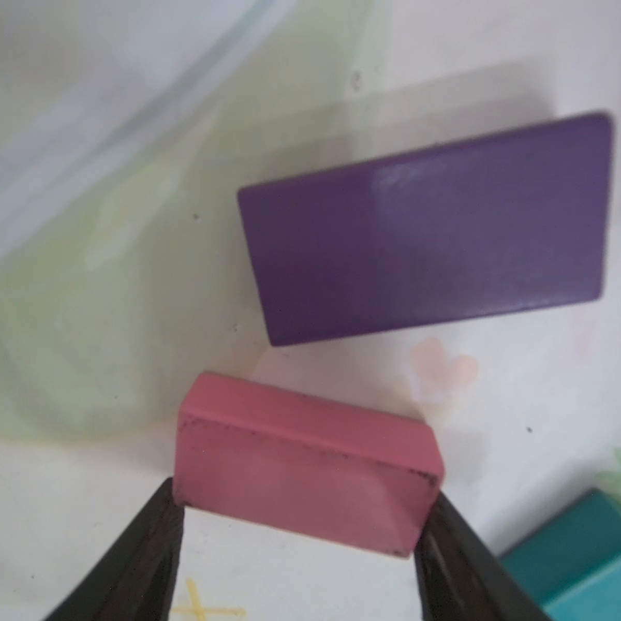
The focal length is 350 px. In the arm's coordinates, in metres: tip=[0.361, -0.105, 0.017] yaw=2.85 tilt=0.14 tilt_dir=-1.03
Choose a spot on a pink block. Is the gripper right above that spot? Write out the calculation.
Pink block: at (287, 460)
Where the gripper would land: (299, 497)
Gap right in the image ≈ -0.001 m
Gap up in the image ≈ 0.024 m
Image right, in the arm's axes = (cos(yaw), sin(yaw)) = (cos(2.85), sin(2.85)) = (-0.958, 0.287)
Image up, in the arm's axes = (-sin(yaw), cos(yaw)) = (-0.287, -0.958)
Move = gap right * image right + gap up * image up = -0.001 * (-0.958, 0.287) + 0.024 * (-0.287, -0.958) = (-0.006, -0.023) m
Goal = tip + move = (0.361, -0.105) + (-0.006, -0.023) = (0.355, -0.128) m
Length of the move = sqrt((-0.006)^2 + (-0.023)^2) = 0.024 m
Lined up (within 0.02 m)? 0.024 >= 0.02, so no
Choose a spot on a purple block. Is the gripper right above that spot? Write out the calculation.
Purple block: at (463, 229)
Where the gripper would land: (299, 497)
Gap right in the image ≈ 0.029 m
Gap up in the image ≈ 0.070 m
Image right, in the arm's axes = (cos(yaw), sin(yaw)) = (cos(2.85), sin(2.85)) = (-0.958, 0.287)
Image up, in the arm's axes = (-sin(yaw), cos(yaw)) = (-0.287, -0.958)
Move = gap right * image right + gap up * image up = 0.029 * (-0.958, 0.287) + 0.070 * (-0.287, -0.958) = (-0.048, -0.059) m
Goal = tip + move = (0.361, -0.105) + (-0.048, -0.059) = (0.313, -0.164) m
Length of the move = sqrt((-0.048)^2 + (-0.059)^2) = 0.076 m
Lined up (within 0.02 m)? 0.076 >= 0.02, so no
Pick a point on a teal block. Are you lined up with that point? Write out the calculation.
Teal block: at (598, 567)
Where the gripper would land: (299, 497)
Gap right in the image ≈ 0.072 m
Gap up in the image ≈ -0.003 m
Image right, in the arm's axes = (cos(yaw), sin(yaw)) = (cos(2.85), sin(2.85)) = (-0.958, 0.287)
Image up, in the arm's axes = (-sin(yaw), cos(yaw)) = (-0.287, -0.958)
Move = gap right * image right + gap up * image up = 0.072 * (-0.958, 0.287) + (-0.003) * (-0.287, -0.958) = (-0.068, 0.024) m
Goal = tip + move = (0.361, -0.105) + (-0.068, 0.024) = (0.293, -0.081) m
Length of the move = sqrt((-0.068)^2 + 0.024^2) = 0.072 m
Lined up (within 0.02 m)? 0.072 >= 0.02, so no
